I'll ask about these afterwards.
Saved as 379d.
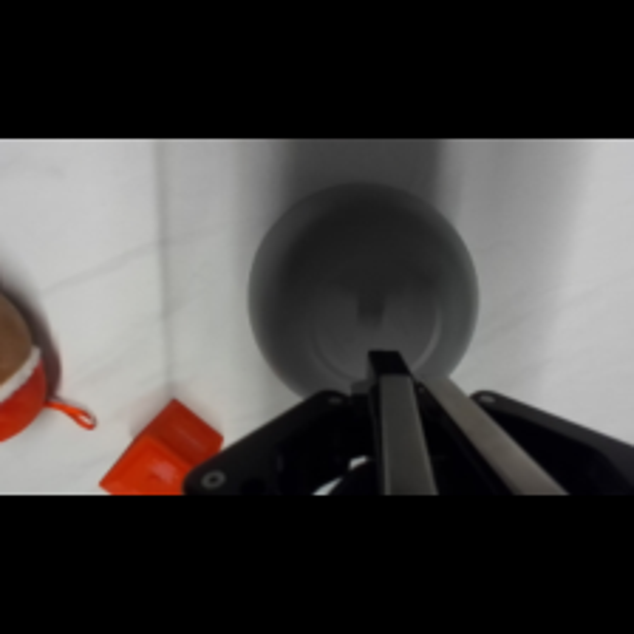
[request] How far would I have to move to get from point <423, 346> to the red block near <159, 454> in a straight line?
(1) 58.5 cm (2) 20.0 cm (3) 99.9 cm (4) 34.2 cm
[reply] (2) 20.0 cm
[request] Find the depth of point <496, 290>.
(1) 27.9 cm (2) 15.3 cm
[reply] (1) 27.9 cm
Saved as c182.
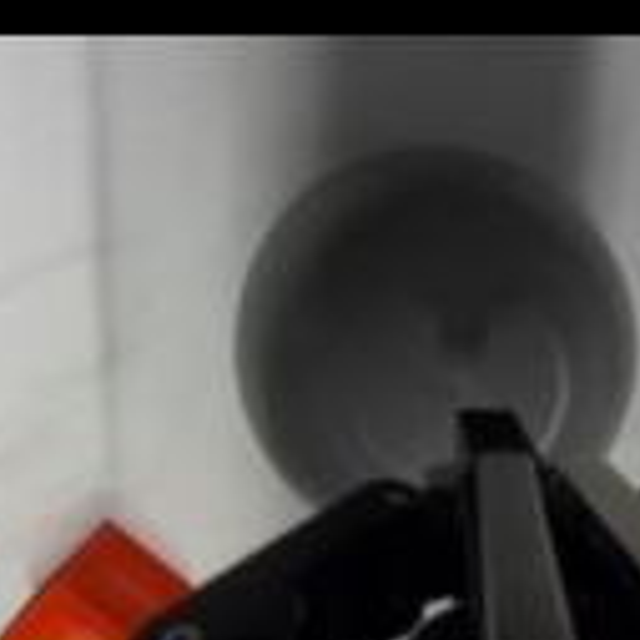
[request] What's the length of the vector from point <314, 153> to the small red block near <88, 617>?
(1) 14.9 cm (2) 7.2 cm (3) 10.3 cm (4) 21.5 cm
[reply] (4) 21.5 cm
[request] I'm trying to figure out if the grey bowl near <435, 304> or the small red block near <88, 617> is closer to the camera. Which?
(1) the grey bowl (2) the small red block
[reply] (1) the grey bowl
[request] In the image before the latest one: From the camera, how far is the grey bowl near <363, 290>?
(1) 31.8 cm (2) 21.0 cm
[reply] (2) 21.0 cm
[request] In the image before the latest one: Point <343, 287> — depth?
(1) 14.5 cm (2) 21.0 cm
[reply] (2) 21.0 cm
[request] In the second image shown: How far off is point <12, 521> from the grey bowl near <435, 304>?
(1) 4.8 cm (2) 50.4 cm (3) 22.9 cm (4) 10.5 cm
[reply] (3) 22.9 cm
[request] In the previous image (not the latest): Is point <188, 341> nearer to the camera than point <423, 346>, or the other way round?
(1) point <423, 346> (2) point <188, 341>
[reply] (1) point <423, 346>
